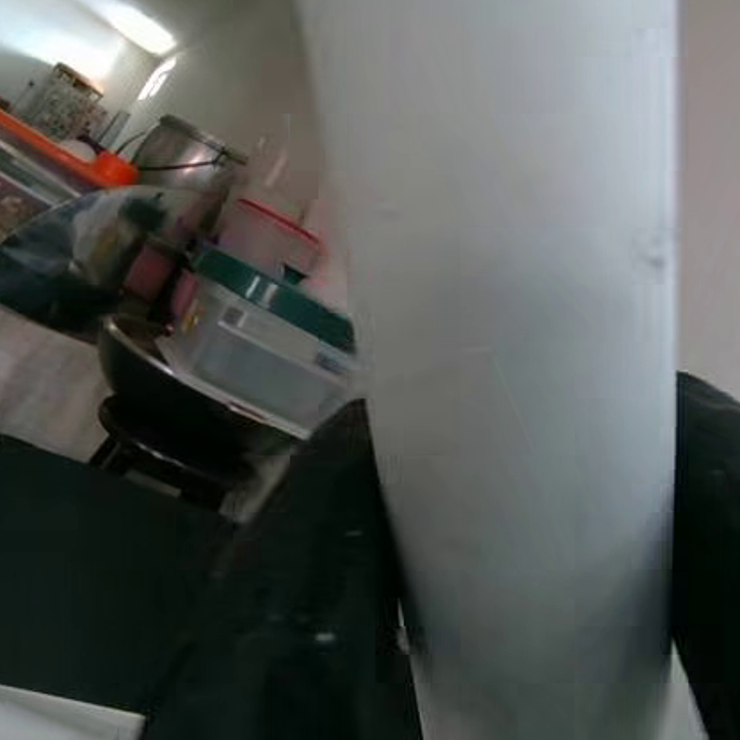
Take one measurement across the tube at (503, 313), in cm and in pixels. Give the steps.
Physical span ≈ 2.9 cm
Edges: (354, 313), (675, 313)
Apparent span = 675 - 354 = 321 px
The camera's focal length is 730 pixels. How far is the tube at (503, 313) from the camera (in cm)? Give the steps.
Depth = focal length * physical span / apparent span = 730 * 2.9 / 321 = 6.6 cm
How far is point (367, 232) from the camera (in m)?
0.06
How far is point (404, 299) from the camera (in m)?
0.06
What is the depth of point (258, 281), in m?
1.12
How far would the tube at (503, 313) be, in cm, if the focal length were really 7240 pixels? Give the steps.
Depth = focal length * physical span / apparent span = 7240 * 2.9 / 321 = 65.4 cm
